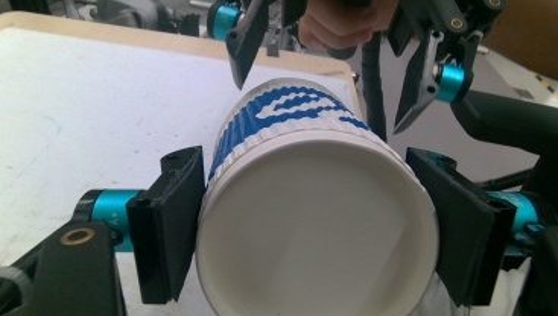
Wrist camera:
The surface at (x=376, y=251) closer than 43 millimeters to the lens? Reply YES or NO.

NO

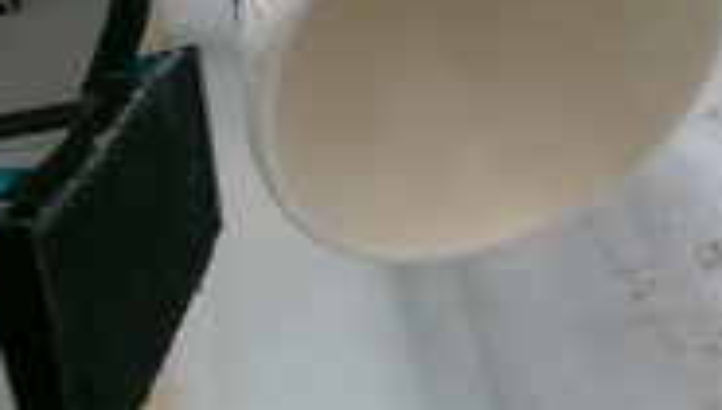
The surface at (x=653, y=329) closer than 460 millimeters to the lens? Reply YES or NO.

YES

